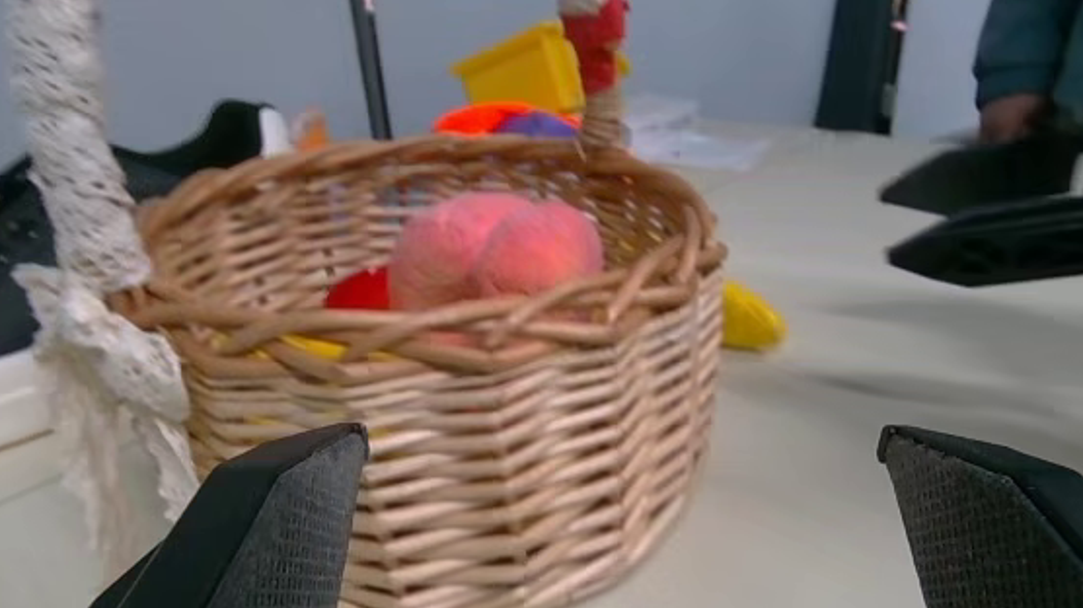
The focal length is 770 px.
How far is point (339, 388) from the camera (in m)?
0.172
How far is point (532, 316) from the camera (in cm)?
17.8
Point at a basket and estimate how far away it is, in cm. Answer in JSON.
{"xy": [540, 437], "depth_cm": 19.3}
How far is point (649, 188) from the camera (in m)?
0.282
